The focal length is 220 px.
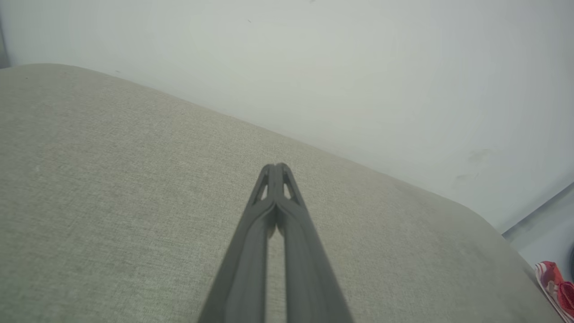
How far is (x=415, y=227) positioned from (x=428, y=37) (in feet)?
1.504

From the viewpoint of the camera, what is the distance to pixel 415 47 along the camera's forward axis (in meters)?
0.538

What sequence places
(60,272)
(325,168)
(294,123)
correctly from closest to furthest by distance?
(60,272)
(325,168)
(294,123)

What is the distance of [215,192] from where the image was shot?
0.246 metres

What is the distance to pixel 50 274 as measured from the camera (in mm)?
135

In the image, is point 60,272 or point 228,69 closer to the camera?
point 60,272

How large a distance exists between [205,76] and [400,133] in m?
0.579

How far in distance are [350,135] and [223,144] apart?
44.2 cm

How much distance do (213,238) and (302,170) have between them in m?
0.189

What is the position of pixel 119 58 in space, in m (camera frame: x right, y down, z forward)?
(-0.415, -0.235, 0.530)

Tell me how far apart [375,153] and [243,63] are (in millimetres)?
476

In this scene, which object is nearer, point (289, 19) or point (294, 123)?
point (289, 19)

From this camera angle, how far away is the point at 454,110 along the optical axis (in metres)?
0.634

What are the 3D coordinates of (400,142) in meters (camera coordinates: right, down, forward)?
(0.352, -0.033, 0.685)

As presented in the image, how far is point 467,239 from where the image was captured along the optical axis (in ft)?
1.324

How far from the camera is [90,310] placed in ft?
0.431

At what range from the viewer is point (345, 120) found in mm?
637

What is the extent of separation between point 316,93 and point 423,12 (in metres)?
0.304

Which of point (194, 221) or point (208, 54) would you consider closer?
point (194, 221)

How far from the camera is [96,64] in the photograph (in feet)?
1.759

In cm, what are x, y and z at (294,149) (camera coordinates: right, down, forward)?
(1.5, -0.8, 41.8)

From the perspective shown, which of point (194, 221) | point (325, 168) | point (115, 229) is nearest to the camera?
point (115, 229)

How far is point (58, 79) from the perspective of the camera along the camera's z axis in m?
0.312
